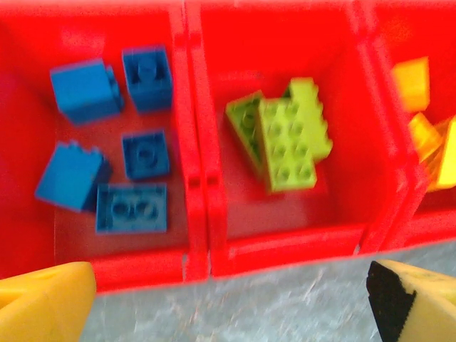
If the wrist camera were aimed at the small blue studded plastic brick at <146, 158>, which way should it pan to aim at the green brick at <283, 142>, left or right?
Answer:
right
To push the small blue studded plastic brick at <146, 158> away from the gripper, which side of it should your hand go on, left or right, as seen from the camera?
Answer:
right
